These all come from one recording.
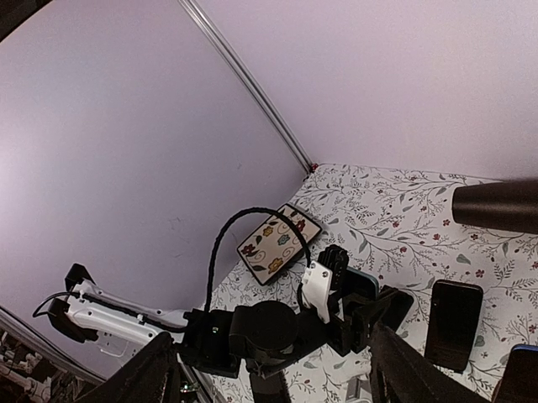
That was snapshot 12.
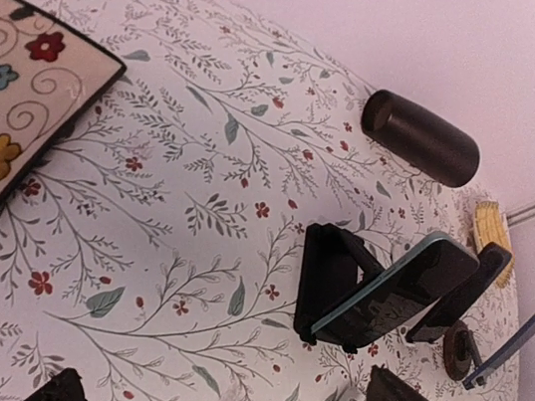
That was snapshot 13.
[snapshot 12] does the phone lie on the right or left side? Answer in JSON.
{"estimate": "right"}
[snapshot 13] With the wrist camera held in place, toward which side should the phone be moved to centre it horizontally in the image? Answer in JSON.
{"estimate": "left"}
